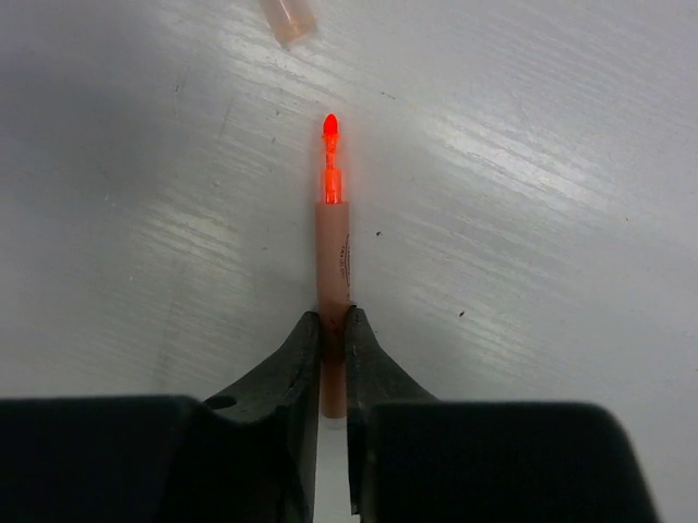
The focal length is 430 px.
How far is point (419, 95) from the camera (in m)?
0.13
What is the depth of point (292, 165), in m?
0.14
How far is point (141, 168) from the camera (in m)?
0.14
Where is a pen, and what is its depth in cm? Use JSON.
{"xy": [331, 209], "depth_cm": 13.4}
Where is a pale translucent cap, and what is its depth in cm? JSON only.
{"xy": [289, 16], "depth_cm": 12.6}
